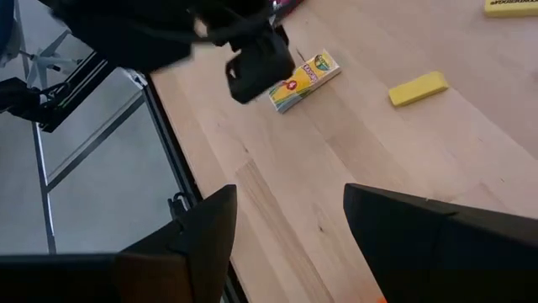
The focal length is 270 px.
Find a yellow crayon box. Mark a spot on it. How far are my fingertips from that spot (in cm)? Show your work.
Where the fingertips would meet: at (294, 197), depth ≈ 10.9 cm
Yellow crayon box: at (318, 70), depth ≈ 35.0 cm
Forward = object depth - fingertip depth = 35.0 - 10.9 = 24.1 cm
Right of the fingertips ≈ 5.4 cm
Down from the fingertips ≈ -12.1 cm
Distance = √(forward² + right² + down²) = √(24.1² + 5.4² + (-12.1)²) = 27.5 cm
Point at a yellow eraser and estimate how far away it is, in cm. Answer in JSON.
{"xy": [429, 84], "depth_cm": 29.1}
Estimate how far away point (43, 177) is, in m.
2.034
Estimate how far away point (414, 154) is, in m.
0.287
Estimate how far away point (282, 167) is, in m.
0.348
